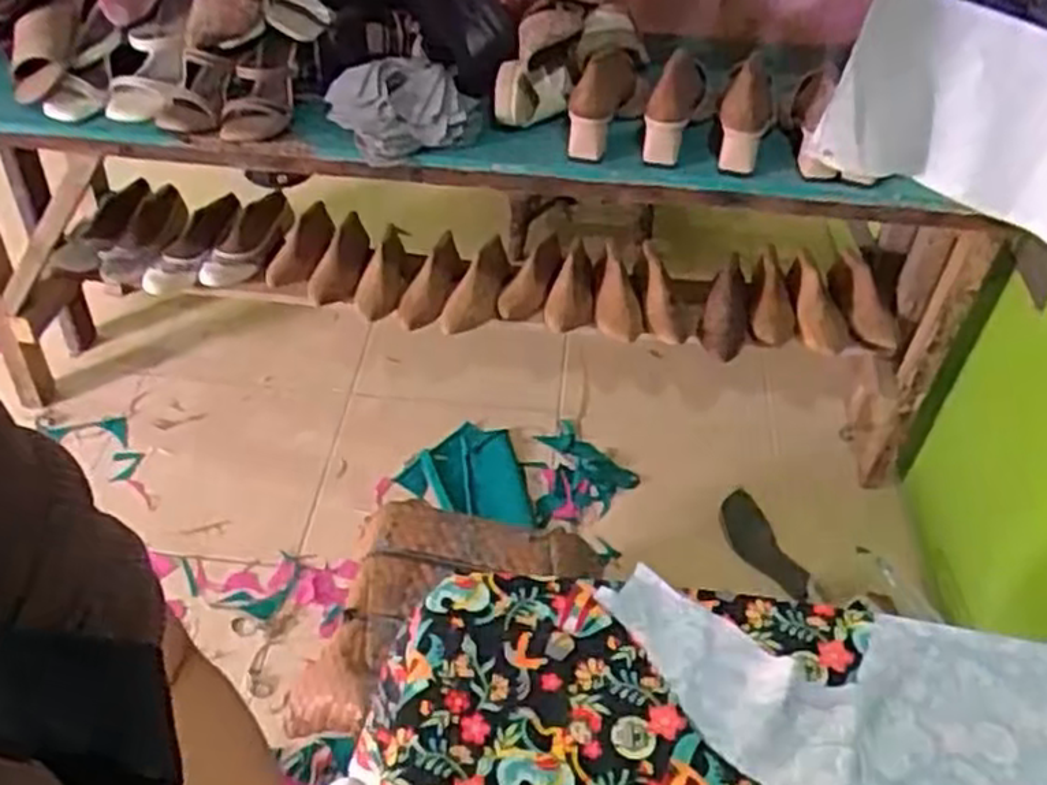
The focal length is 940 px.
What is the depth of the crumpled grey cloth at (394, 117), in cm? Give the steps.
Edges: (326, 115), (484, 115)
True size: about 21.5 cm
Size in pixels = 484 - 326 = 158 px
Distance = focal length * true size / size in pixels = 940 * 21.5 / 158 = 127.9 cm
